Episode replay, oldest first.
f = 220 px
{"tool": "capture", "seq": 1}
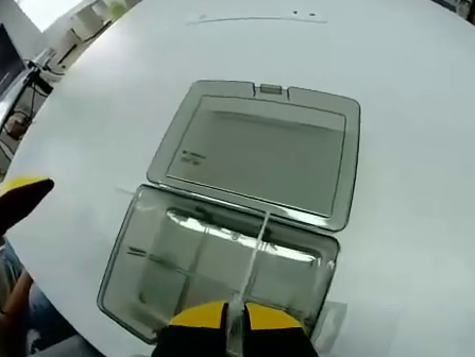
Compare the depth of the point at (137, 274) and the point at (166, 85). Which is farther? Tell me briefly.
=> The farther one is the point at (166, 85).
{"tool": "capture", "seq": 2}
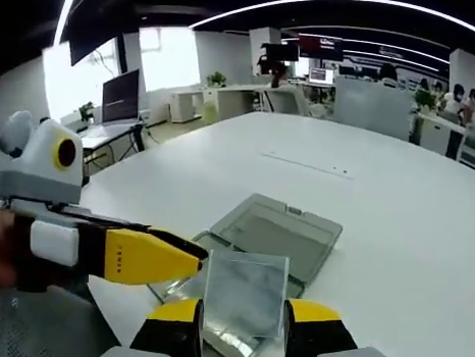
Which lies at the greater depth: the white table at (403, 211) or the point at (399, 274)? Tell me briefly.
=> The white table at (403, 211) is the farther one.
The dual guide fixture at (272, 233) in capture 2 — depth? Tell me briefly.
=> It's 299mm away.
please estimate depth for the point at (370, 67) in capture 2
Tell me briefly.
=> Close to 4149mm.
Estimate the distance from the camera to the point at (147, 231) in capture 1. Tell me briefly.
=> About 190mm from the camera.
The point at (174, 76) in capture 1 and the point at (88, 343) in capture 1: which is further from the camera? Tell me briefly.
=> That's the point at (174, 76) in capture 1.
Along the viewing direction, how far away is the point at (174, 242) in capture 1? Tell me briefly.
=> It's roughly 196mm from the lens.
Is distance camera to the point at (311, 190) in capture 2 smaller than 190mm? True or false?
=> False
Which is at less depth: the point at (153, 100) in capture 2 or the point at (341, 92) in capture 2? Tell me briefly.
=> The closer one is the point at (341, 92) in capture 2.
